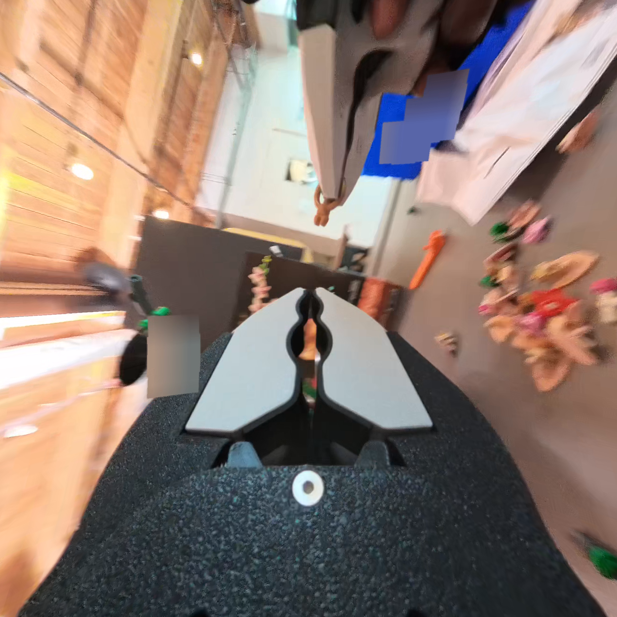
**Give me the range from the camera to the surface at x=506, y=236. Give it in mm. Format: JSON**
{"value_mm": 168}

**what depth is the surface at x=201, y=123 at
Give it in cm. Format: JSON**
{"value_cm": 416.7}

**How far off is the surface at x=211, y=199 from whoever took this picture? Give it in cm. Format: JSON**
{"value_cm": 478.2}

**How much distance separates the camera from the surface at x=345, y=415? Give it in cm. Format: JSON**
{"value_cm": 6.7}

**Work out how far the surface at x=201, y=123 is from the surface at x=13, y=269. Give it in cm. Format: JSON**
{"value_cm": 334.0}

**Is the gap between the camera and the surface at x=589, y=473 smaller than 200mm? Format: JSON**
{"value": true}

